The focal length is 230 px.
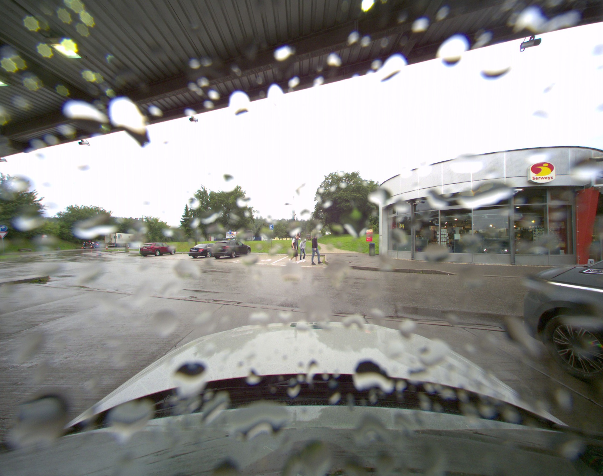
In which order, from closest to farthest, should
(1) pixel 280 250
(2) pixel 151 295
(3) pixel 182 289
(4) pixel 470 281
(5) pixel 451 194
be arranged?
(2) pixel 151 295 → (3) pixel 182 289 → (4) pixel 470 281 → (5) pixel 451 194 → (1) pixel 280 250

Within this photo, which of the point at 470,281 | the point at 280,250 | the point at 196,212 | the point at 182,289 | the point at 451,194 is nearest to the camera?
the point at 182,289

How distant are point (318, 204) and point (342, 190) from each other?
21.0 ft

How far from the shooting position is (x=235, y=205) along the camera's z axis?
52.1 metres

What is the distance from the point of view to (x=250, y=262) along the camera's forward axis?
639 inches

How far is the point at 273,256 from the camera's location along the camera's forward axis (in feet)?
67.3

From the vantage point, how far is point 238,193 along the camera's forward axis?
170ft

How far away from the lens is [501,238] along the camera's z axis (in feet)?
37.1

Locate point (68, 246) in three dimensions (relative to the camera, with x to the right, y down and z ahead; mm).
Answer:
(-53981, 2133, 51334)

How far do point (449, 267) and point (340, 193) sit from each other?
104 feet

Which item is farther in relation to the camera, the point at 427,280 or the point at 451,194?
the point at 451,194

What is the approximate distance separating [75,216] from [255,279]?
70787 millimetres

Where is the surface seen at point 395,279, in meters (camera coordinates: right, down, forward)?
(3.29, 1.55, 8.28)

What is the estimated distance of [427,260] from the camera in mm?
13167

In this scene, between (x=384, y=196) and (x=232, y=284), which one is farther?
(x=384, y=196)

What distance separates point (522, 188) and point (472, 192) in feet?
6.11

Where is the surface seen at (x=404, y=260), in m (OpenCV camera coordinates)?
(5.82, 1.39, 13.29)

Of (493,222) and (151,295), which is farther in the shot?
(493,222)

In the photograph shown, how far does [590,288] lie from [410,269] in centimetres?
761

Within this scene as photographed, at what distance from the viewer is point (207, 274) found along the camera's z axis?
10.1 meters

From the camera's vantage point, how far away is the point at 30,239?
43602 millimetres

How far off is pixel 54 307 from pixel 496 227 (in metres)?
28.0

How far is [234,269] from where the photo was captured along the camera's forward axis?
40.0ft
